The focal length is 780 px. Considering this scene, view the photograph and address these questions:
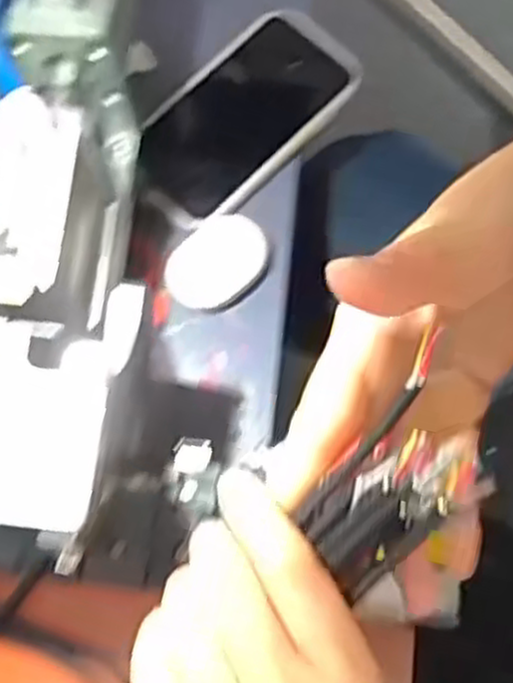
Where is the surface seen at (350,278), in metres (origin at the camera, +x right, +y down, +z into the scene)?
(0.022, -0.015, 0.188)

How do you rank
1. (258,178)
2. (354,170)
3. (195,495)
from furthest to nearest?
(354,170) > (258,178) > (195,495)

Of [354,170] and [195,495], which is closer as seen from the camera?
[195,495]

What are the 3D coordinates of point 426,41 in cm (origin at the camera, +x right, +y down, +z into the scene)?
(20.1, -35.3, 95.3)

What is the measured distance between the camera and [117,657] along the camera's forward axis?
11.56 inches

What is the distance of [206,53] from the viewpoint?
0.567 metres

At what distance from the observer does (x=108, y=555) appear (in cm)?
30.3

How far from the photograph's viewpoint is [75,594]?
0.304 m

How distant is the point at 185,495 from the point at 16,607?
7.9 cm

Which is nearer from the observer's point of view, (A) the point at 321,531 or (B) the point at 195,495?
(A) the point at 321,531

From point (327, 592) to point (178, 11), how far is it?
0.448 metres

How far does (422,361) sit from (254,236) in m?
0.267

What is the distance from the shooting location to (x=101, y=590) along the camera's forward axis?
1.003ft

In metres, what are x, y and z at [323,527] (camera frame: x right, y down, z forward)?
(0.019, 0.054, 0.224)

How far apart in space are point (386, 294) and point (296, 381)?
47.0cm

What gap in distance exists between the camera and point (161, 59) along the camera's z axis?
52.7cm

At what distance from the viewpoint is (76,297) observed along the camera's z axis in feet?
1.173

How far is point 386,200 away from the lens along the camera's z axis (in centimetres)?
62.2

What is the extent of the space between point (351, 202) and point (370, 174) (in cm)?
2.6

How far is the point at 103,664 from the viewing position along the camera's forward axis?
29.2cm

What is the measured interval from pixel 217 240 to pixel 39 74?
13.7 cm

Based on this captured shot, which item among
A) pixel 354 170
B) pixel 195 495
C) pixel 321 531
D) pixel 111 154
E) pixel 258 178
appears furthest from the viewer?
pixel 354 170
